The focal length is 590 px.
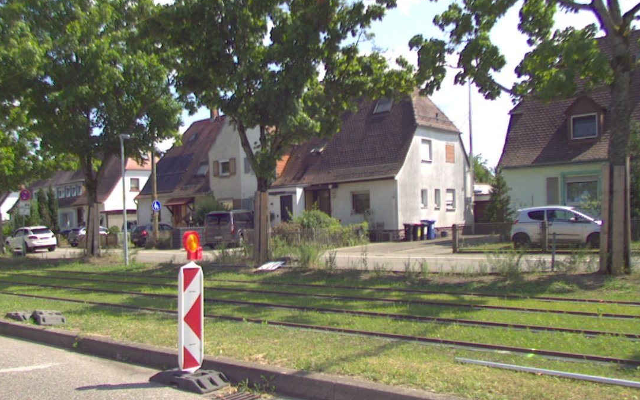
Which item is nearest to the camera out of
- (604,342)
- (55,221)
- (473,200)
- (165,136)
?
(604,342)

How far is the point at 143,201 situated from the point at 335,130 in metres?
28.6

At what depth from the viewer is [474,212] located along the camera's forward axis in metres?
38.5

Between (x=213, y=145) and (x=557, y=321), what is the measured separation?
109ft

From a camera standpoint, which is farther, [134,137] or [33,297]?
[134,137]

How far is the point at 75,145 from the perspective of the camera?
23644mm

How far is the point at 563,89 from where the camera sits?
1393cm

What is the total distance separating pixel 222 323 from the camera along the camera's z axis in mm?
9095

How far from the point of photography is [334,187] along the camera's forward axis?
33.6 metres

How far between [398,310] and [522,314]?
193cm

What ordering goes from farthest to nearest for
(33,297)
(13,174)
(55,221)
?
1. (55,221)
2. (13,174)
3. (33,297)

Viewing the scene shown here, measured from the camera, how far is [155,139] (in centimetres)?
2685

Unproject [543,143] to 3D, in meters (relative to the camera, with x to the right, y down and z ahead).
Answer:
(9.91, -2.40, 28.19)

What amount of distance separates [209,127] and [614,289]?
125 feet

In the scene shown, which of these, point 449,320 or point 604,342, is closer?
point 604,342

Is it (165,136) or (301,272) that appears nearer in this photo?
(301,272)

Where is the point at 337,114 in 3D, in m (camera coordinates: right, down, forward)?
(0.59, -2.95, 21.44)

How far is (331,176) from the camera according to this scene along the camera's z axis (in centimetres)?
3412

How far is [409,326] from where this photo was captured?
8.74m

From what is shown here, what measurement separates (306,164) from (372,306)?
25.7 meters

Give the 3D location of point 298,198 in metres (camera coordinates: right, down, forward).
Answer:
(-1.25, -0.07, 33.70)

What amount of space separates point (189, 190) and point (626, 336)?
121ft

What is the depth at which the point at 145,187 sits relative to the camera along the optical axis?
51.9 meters
